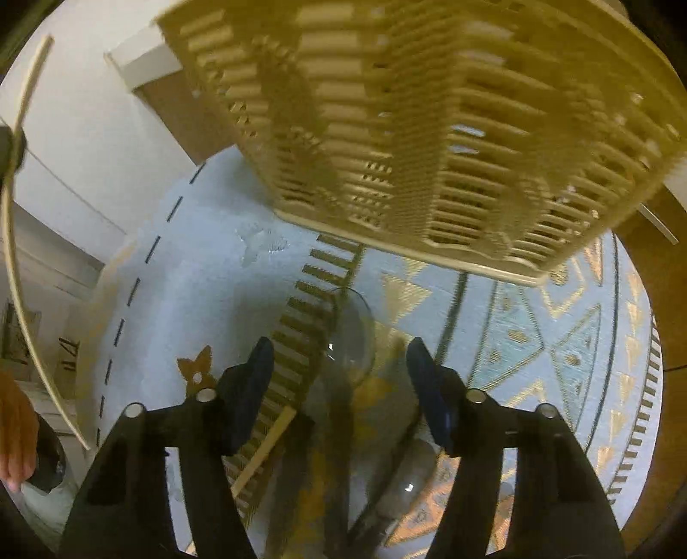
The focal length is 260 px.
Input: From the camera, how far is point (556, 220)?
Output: 7.5 cm.
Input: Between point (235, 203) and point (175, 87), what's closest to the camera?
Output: Point (235, 203).
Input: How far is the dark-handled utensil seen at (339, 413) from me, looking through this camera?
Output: 12.5 cm.
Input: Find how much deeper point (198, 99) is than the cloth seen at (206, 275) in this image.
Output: 8.8 cm.
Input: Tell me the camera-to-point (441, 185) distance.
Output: 8.5 cm.
